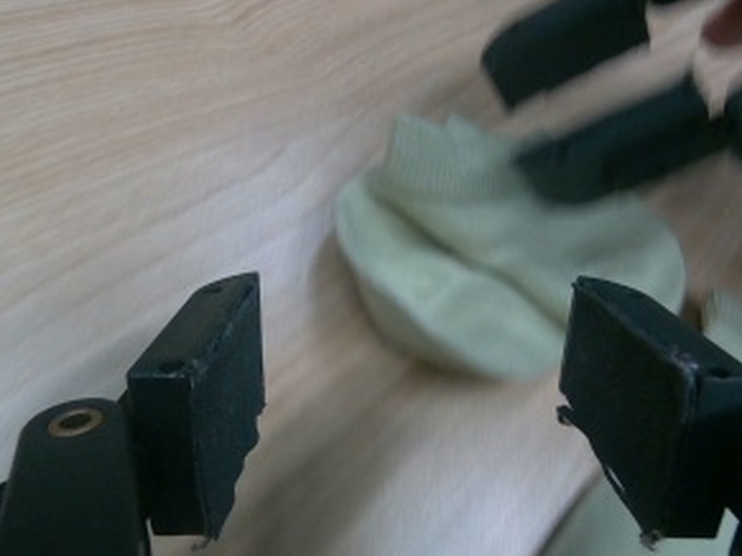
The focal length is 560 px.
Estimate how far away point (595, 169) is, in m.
0.124
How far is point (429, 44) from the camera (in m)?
0.203
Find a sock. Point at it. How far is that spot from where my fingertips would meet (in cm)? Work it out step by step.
Where the fingertips would meet: pixel (412, 335), depth ≈ 11.4 cm
Sock: pixel (450, 312), depth ≈ 14.9 cm
Forward = object depth - fingertip depth = 14.9 - 11.4 = 3.5 cm
Right of the fingertips ≈ 1.3 cm
Down from the fingertips ≈ -0.4 cm
Straight-line distance = √(forward² + right² + down²) = √(3.5² + 1.3² + (-0.4)²) = 3.8 cm
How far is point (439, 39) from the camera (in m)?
0.206
